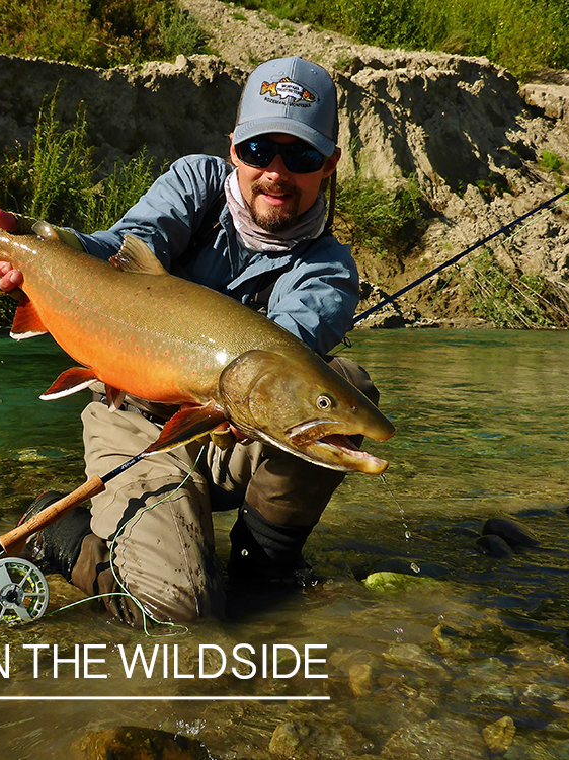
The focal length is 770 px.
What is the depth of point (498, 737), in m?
2.016
